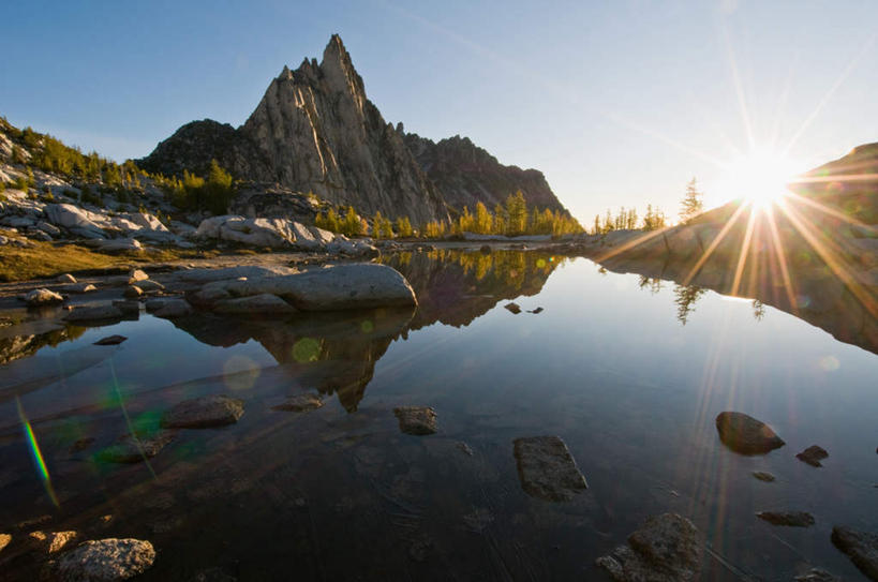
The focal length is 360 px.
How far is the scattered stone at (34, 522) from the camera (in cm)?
295.1
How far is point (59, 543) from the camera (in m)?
2.730
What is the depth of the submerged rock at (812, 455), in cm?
407.8
